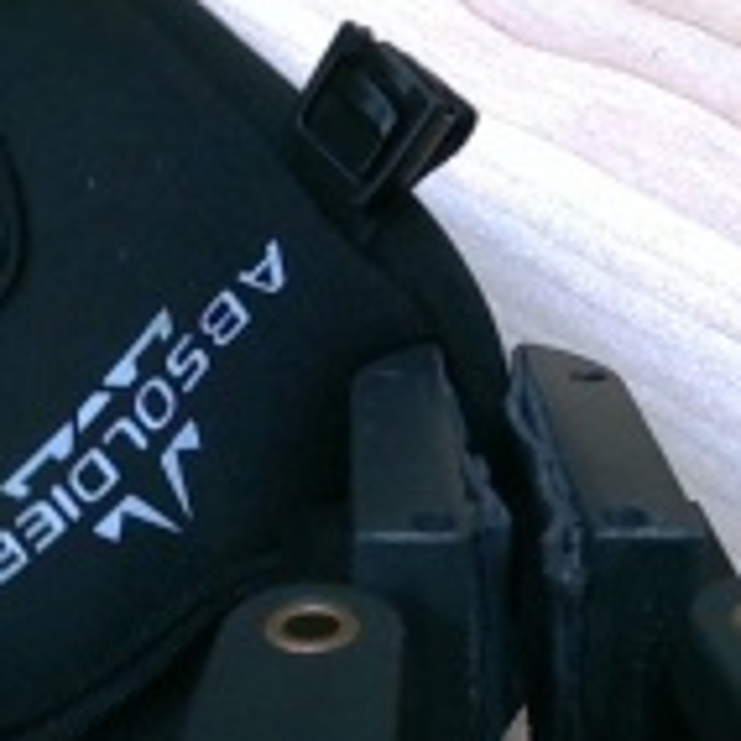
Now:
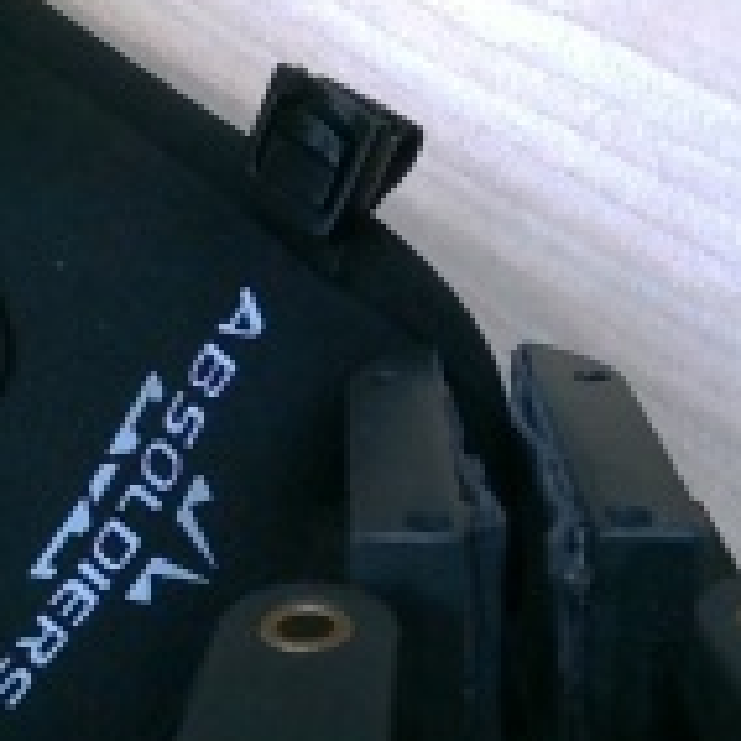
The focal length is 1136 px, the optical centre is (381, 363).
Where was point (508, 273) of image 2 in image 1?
hidden
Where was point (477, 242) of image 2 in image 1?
hidden
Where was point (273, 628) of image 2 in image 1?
[280, 628]
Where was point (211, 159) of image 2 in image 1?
moved
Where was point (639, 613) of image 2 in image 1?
on the gripper
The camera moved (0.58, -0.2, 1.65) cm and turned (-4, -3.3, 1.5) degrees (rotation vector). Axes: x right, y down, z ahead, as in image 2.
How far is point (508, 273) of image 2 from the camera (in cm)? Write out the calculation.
Match in image 1: hidden, so can't triangulate
Depth by eye ≈ 15.8 cm
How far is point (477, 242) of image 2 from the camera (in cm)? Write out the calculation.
Match in image 1: hidden, so can't triangulate
Depth by eye ≈ 15.9 cm
